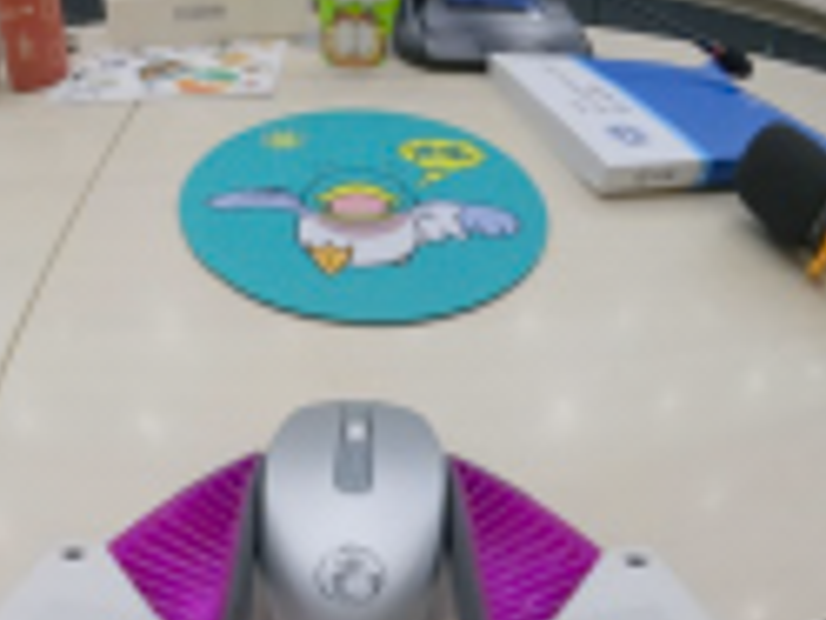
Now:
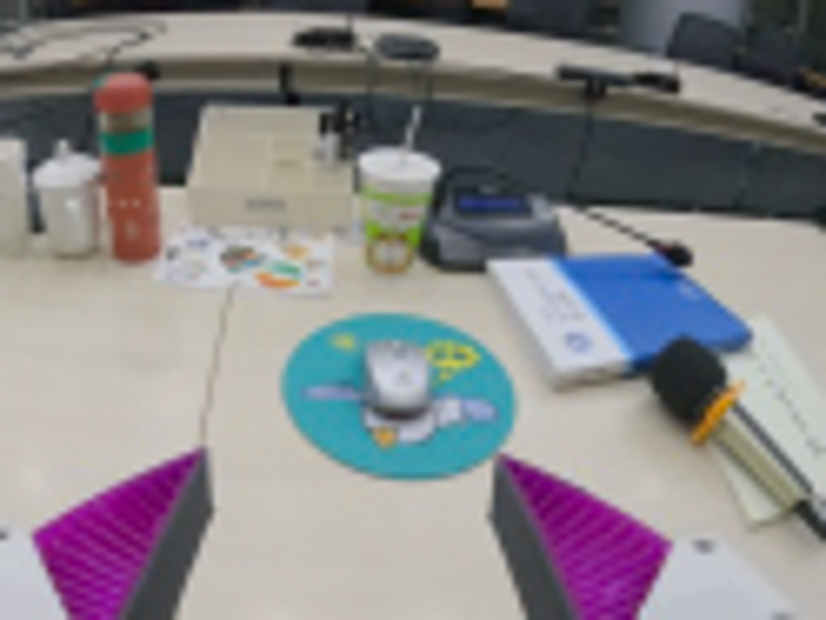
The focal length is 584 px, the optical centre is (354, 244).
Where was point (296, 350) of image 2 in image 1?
[211, 152]
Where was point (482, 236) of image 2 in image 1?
[481, 31]
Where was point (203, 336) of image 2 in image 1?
[87, 150]
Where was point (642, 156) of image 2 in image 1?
hidden
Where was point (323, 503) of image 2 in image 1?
[213, 363]
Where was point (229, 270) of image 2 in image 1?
[145, 82]
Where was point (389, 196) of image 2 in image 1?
out of view
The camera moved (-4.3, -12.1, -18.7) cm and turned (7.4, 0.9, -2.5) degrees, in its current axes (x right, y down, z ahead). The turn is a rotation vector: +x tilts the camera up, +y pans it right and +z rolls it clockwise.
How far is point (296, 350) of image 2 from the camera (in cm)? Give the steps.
In image 1: (211, 152)
Lens distortion: small
Without the rotation = (211, 152) rotated by (-7.4, -0.9, 2.5) degrees = (206, 222)
Parallax in y = 222 − 350 = -128 px
Pixels from centre = 222 − 244 = -22 px
Depth = (focal length × move down − pixels from centre × move ahead) ÷ parallax = (584 × (-12.1) − (-22) × (-18.7)) ÷ (-128) = (-7066.4 − 411.4) ÷ (-128) = -7477.8 ÷ (-128) = 58.4 cm
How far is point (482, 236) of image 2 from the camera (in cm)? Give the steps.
In image 1: (481, 31)
Lens distortion: too large to triangulate
Estimated depth ≈ 74.2 cm
